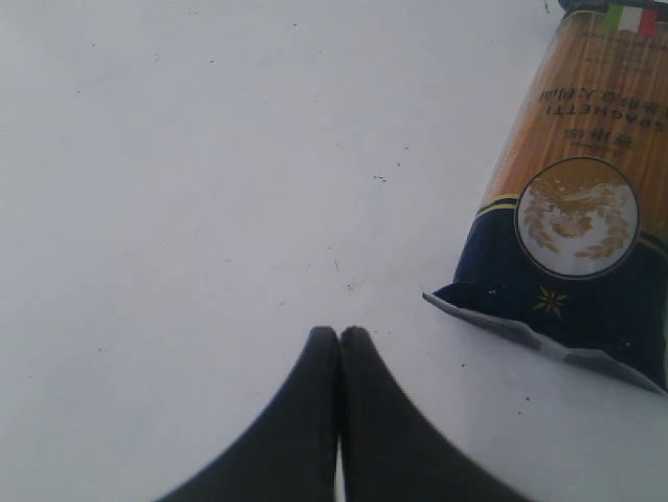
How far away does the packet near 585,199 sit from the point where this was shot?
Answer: 24.8 centimeters
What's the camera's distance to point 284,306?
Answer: 26.7 centimeters
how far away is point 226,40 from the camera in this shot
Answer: 45.6 centimeters
